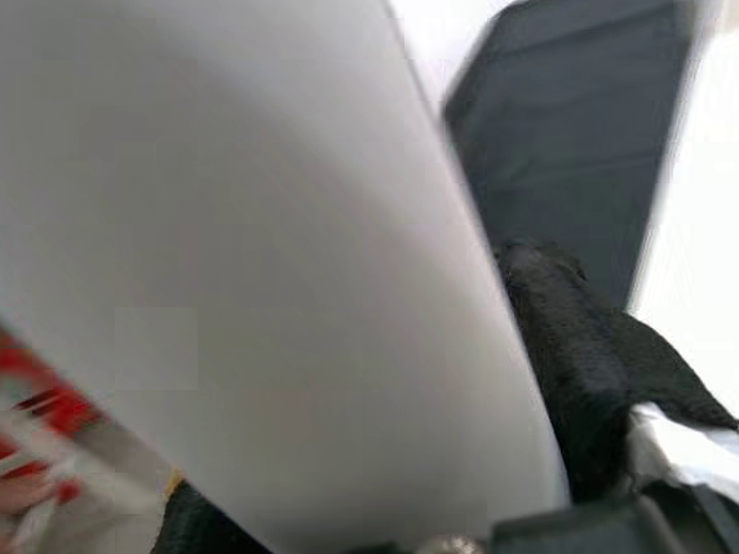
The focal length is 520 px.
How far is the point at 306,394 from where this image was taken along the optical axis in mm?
65

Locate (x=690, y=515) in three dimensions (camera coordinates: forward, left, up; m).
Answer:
(0.064, -0.039, -0.029)

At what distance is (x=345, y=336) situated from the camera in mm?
63

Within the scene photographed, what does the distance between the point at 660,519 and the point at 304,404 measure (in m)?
0.044

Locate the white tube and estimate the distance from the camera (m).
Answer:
(234, 274), 0.058 m

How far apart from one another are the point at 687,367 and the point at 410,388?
37 millimetres

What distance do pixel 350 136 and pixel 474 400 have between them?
3.8 cm

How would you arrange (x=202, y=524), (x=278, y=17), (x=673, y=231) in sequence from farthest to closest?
(x=673, y=231) → (x=202, y=524) → (x=278, y=17)

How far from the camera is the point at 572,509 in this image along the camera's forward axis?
0.063 m

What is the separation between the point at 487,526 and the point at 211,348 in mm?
45

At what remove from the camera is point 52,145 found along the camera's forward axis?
0.168ft

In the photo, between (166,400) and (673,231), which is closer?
(166,400)

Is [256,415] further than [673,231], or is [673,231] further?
[673,231]

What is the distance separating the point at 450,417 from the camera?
0.070 metres

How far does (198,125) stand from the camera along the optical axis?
52mm

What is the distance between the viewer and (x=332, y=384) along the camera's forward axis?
0.065m

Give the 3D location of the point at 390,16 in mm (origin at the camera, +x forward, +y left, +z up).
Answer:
(58, -2, 29)

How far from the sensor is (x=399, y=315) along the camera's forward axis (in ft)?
0.209
